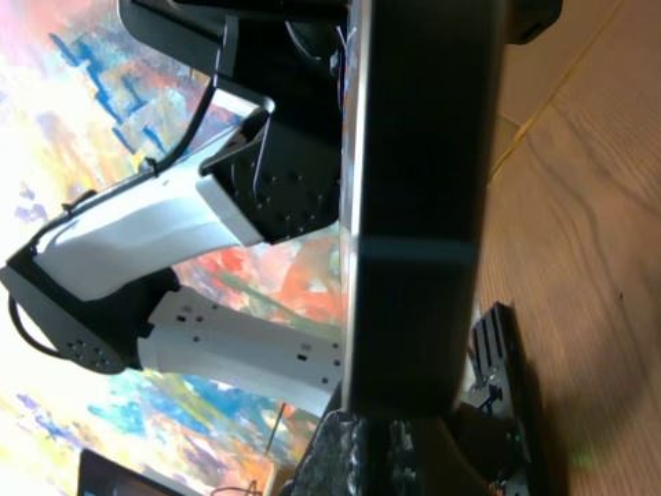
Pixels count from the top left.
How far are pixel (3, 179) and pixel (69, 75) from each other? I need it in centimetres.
~33.6 cm
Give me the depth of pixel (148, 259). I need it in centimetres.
~30.3 cm
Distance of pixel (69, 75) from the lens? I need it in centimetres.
~92.0 cm
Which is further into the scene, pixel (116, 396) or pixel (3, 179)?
pixel (116, 396)
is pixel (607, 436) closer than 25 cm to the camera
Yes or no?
no
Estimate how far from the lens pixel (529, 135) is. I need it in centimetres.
~77.6 cm
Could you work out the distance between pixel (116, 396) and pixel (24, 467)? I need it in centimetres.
~65.5 cm
